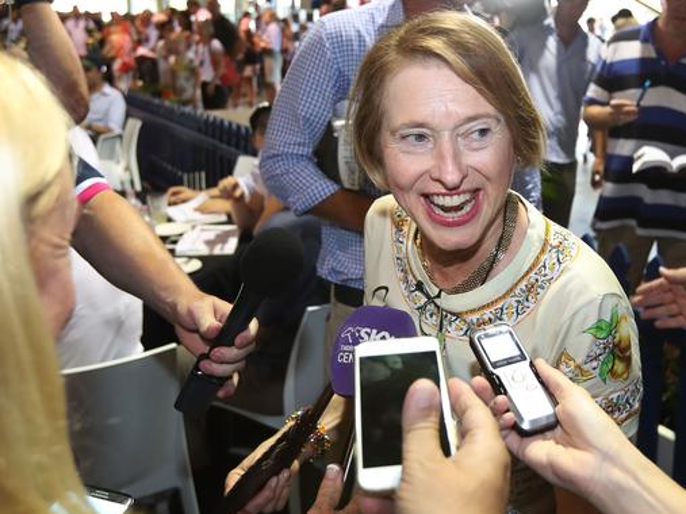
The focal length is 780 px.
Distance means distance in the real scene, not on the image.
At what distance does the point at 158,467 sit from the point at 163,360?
1.58 feet

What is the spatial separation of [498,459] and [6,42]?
161cm

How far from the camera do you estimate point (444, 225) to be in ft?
5.20

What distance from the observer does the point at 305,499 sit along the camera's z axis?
3.15 metres

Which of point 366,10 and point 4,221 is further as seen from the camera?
point 366,10

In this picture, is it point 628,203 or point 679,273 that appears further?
point 628,203

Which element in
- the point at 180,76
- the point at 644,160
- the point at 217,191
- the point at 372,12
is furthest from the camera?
the point at 180,76

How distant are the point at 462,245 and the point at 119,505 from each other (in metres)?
0.80

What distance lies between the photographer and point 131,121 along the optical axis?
27.9 ft

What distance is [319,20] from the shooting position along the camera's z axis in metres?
2.44

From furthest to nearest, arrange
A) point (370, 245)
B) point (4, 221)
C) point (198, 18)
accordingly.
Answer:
point (198, 18), point (370, 245), point (4, 221)

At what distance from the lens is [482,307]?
5.10 ft

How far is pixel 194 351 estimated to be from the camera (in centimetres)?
185

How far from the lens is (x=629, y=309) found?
4.92 feet

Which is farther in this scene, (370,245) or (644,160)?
(644,160)

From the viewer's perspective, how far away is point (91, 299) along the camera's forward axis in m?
2.51

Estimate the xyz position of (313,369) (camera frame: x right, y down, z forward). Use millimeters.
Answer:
(-122, 467, 3264)

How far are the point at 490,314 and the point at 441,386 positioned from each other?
20.8 inches

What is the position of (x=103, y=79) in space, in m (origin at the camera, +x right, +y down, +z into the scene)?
(-2.58, -1.92, 8.56)

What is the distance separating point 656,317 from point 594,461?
4.34ft

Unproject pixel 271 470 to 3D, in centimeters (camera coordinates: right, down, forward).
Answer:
(-13, 39, 145)

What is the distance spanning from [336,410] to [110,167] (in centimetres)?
463

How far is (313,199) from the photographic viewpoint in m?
2.42
